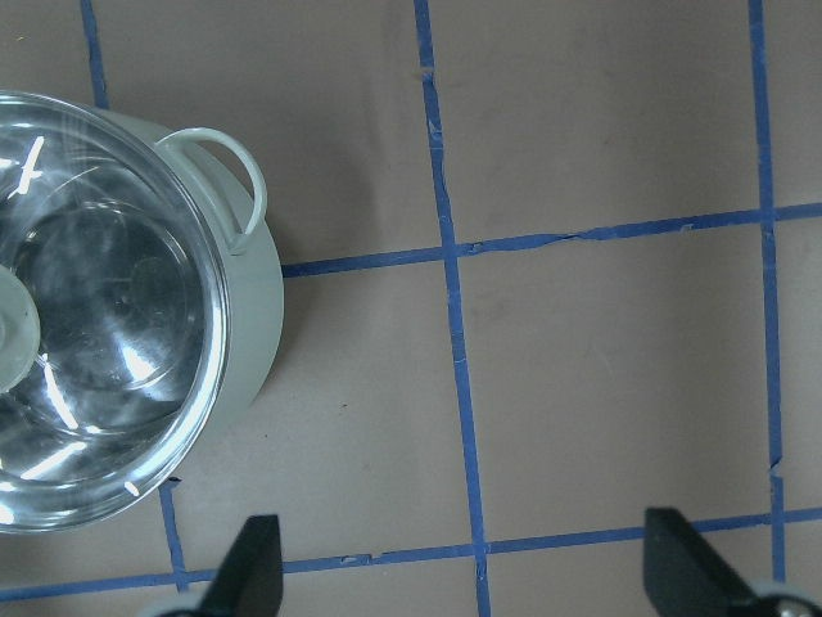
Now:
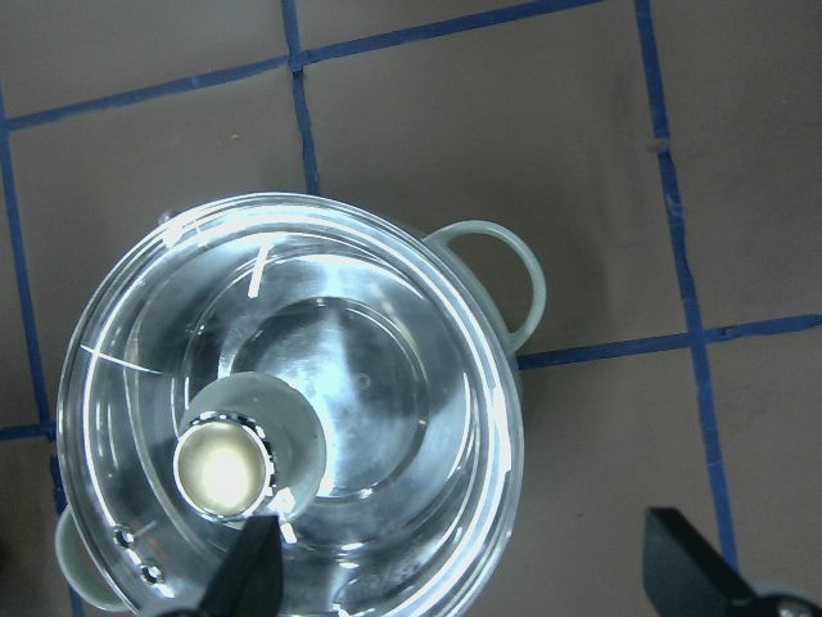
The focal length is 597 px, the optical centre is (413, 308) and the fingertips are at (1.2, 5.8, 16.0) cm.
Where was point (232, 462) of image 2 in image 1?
out of view
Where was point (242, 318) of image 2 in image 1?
[15, 215]
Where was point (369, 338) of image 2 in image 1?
[140, 242]
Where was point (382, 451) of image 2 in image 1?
[151, 349]
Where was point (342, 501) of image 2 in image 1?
[108, 391]
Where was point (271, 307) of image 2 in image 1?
[43, 207]
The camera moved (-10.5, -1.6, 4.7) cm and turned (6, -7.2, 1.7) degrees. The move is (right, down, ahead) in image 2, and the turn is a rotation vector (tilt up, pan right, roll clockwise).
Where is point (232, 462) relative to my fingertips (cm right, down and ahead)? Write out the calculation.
Match in image 1: out of view, so can't triangulate
Depth ≈ 23.6 cm
Right of the camera = (x − centre x) × depth ÷ focal length = (232 − 413) × 23.6 ÷ 597 = -7.2 cm
Down from the camera = (y − centre y) × depth ÷ focal length = (462 − 308) × 23.6 ÷ 597 = 6.1 cm
Offset = (right, down, depth) − fingertips = (-7.2, 6.1, 23.6) − (1.2, 5.8, 16.0) = (-8.4, 0.3, 7.6) cm
Is that point where the fingertips would close? no
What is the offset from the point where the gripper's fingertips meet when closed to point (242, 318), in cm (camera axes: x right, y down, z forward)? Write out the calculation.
Match in image 1: (15, 215)
Lens distortion: small
Corrected for the turn = (15, 215) rotated by (-6, 7.2, -1.7) degrees = (117, 292)
Disparity in x = 117 − 242 = -125 px
Pixels from centre = 117 − 413 = -296 px
Depth = (focal length × move right − pixels from centre × move ahead) ÷ disparity = (597 × (-10.5) − (-296) × 4.7) ÷ (-125) = (-6268.5 − (-1391.2)) ÷ (-125) = -4877.3 ÷ (-125) = 39.0 cm
Right of the camera = (x − centre x) × depth ÷ focal length = (242 − 413) × 39.0 ÷ 597 = -11.2 cm
Down from the camera = (y − centre y) × depth ÷ focal length = (318 − 308) × 39.0 ÷ 597 = 0.7 cm
Offset = (right, down, depth) − fingertips = (-11.2, 0.7, 39.0) − (1.2, 5.8, 16.0) = (-12.4, -5.1, 23.0) cm
Is that point where the fingertips would close? no
